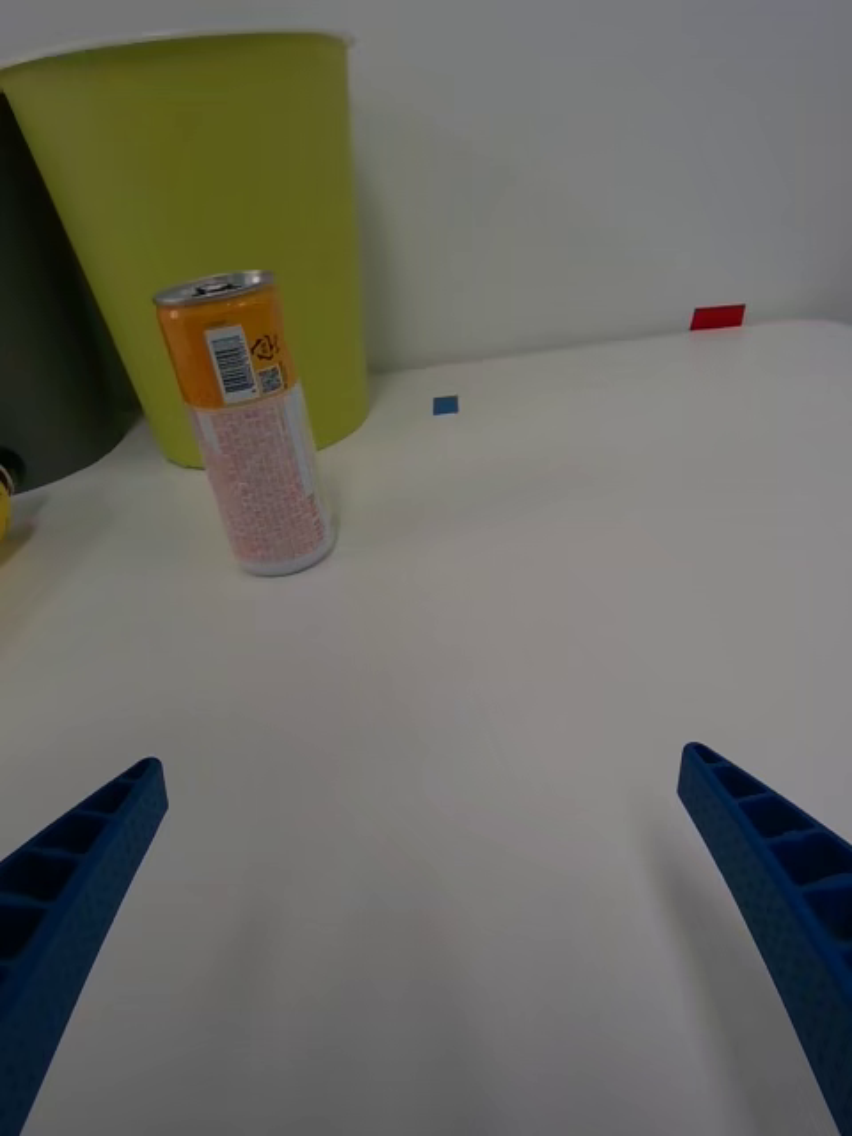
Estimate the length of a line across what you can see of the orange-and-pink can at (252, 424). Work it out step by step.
Real span ≈ 5.0 cm
Opposite edges: (197, 440), (306, 409)
Apparent span = √((306 - 197)² + (440 - 409)²) = 113 px
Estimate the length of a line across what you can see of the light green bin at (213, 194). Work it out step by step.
Real span ≈ 16.9 cm
Opposite edges: (80, 262), (358, 239)
Apparent span = √((358 - 80)² + (262 - 239)²) = 279 px
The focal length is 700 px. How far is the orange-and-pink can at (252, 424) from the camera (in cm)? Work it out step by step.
Distance = focal length × real span / apparent span = 700 × 5.0 / 113 = 31.0 cm
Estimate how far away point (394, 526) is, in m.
0.373
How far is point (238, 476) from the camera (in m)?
0.311
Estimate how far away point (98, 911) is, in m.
0.113
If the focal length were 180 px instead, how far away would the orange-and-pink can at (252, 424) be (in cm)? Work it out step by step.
Distance = focal length × real span / apparent span = 180 × 5.0 / 113 = 8.0 cm
